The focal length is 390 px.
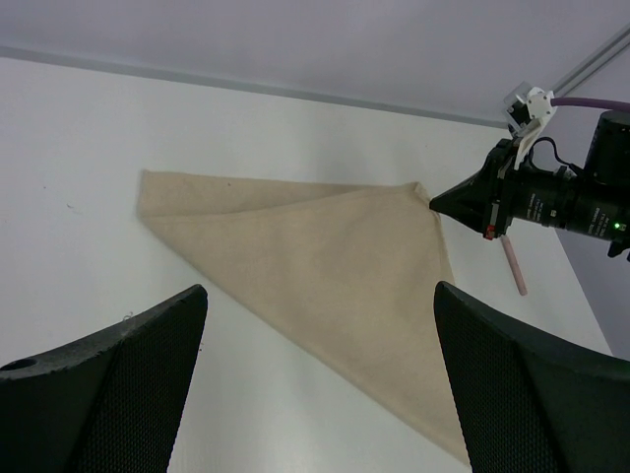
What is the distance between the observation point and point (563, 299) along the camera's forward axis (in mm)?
761

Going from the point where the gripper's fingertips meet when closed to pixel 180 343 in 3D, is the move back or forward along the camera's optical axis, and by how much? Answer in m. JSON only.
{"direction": "back", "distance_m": 0.029}

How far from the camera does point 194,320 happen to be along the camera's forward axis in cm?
13.3

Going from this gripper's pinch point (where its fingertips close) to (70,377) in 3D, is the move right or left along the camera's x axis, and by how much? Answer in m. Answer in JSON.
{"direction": "left", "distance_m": 0.043}

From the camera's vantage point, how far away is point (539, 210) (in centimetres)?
40.1

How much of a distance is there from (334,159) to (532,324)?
18.39 inches

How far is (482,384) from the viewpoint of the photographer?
102 mm

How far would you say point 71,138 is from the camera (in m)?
0.513

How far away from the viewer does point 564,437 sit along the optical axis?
68 mm

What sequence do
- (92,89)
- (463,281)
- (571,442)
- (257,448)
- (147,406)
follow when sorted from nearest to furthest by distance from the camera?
(571,442), (147,406), (257,448), (92,89), (463,281)

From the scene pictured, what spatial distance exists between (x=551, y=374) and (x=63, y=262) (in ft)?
1.666

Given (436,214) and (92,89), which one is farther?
(436,214)

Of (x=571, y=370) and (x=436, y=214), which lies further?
(x=436, y=214)

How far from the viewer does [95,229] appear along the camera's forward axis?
18.72 inches

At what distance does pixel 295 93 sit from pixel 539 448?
735 mm

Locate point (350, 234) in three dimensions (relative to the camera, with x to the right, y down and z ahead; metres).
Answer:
(0.048, -0.008, 0.617)

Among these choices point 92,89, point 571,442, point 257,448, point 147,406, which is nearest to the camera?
point 571,442

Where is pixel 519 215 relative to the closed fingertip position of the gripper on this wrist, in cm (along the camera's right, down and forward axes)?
(21.9, -4.4, 27.2)

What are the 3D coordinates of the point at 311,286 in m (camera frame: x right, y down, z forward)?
(-0.013, 0.067, 0.552)

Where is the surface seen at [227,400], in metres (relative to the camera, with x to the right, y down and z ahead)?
(-0.109, 0.189, 0.451)

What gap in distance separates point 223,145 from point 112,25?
0.732ft

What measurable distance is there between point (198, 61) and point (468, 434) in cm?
67.0

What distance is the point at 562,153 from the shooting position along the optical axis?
35.76 inches

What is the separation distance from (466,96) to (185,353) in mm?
896

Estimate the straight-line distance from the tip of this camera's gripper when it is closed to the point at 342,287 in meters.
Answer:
0.425

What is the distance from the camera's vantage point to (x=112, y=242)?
47.6cm
